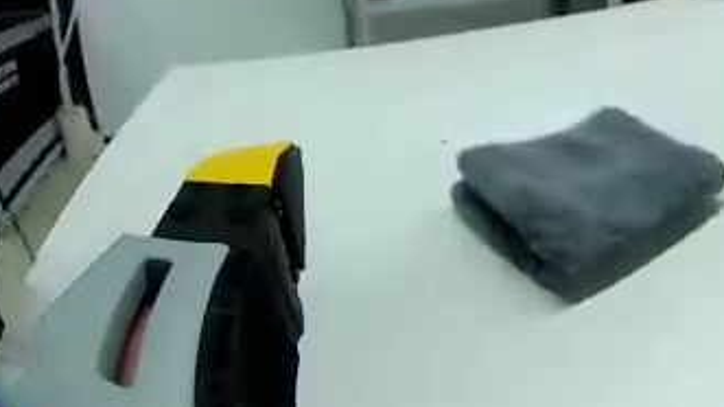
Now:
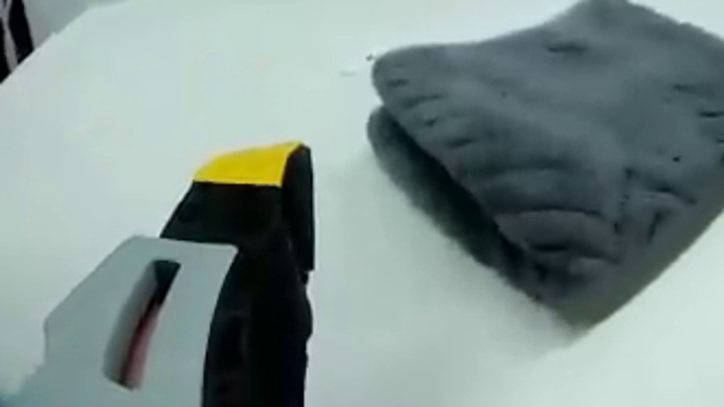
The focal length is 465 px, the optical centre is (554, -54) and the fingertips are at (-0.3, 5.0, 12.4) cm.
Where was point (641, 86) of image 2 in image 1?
[616, 175]
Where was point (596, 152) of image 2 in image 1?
[582, 212]
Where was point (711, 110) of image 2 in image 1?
[657, 192]
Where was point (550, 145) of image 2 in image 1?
[558, 207]
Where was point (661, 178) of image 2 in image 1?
[621, 228]
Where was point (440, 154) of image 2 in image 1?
[501, 208]
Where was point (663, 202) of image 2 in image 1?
[620, 241]
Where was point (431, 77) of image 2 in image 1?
[494, 163]
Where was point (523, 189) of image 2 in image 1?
[543, 228]
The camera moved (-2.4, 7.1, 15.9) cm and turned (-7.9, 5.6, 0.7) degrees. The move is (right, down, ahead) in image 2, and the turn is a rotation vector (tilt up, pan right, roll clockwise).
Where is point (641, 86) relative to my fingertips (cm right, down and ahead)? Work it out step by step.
In image 1: (616, 175)
Lens distortion: too large to triangulate
Estimated depth: about 23.6 cm
Right of the camera: about 4.7 cm
Down from the camera: about 7.4 cm
Offset = (right, down, depth) - fingertips = (4.7, 7.4, 23.6) - (-0.3, 5.0, 12.4) = (5.0, 2.4, 11.2) cm
Would the fingertips close on that exact spot? no
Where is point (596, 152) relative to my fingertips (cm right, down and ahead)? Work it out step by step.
In image 1: (582, 212)
Lens distortion: too large to triangulate
Estimated depth: about 17.8 cm
Right of the camera: about 1.7 cm
Down from the camera: about 8.5 cm
Offset = (right, down, depth) - fingertips = (1.7, 8.5, 17.8) - (-0.3, 5.0, 12.4) = (2.0, 3.5, 5.4) cm
Would the fingertips close on that exact spot? no
